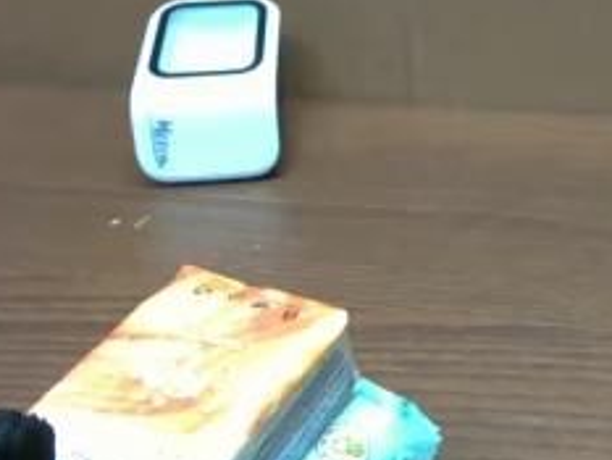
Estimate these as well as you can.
<question>Does the spot at pixel (x=445, y=19) lie beyond 100cm of the camera?</question>
<answer>nope</answer>
<question>the depth at the spot at pixel (x=581, y=6)? Use centimeters. Leave out the unit.</question>
<answer>55.8</answer>
<question>Please report the distance between the lens and the spot at pixel (x=1, y=437). Use centimeters. Leave out the unit.</question>
<answer>9.6</answer>
<question>Quick sanity check: the spot at pixel (x=471, y=119) more than 100cm out from the camera?</question>
<answer>nope</answer>
<question>What's the 3D distance the spot at pixel (x=581, y=6) to the spot at pixel (x=471, y=119)? Use centimeters. Leave out the unit.</question>
<answer>11.4</answer>
